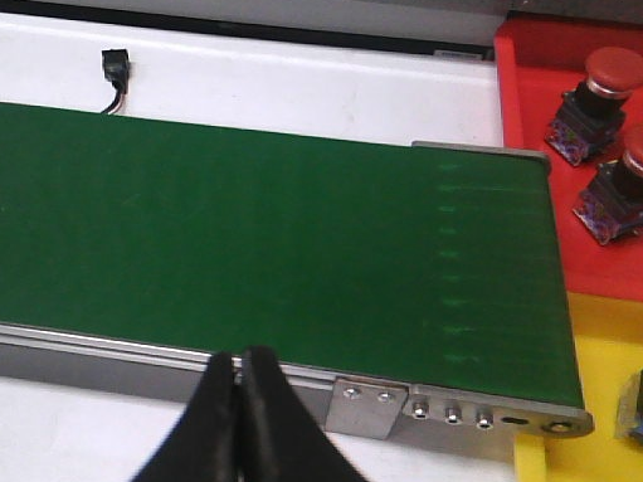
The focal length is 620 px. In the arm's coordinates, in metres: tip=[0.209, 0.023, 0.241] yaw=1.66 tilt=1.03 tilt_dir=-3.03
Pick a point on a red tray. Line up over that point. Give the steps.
Red tray: at (597, 264)
Spot straight below the gripper: below the picture
Gap right in the picture ≈ 0.212 m
Gap up in the picture ≈ 0.181 m
Picture right, in the arm's axes = (cos(yaw), sin(yaw)) = (cos(1.66), sin(1.66)) = (-0.089, 0.996)
Picture up, in the arm's axes = (-sin(yaw), cos(yaw)) = (-0.996, -0.089)
Move = gap right × picture right + gap up × picture up = 0.212 × (-0.089, 0.996) + 0.181 × (-0.996, -0.089) = (-0.199, 0.195) m
New position = tip + move = (0.209, 0.023) + (-0.199, 0.195) = (0.010, 0.218) m
Distance to move = √((-0.199)² + 0.195²) = 0.279 m
Lined up before the move (within 0.02 m)? 0.279 ≥ 0.02, so no
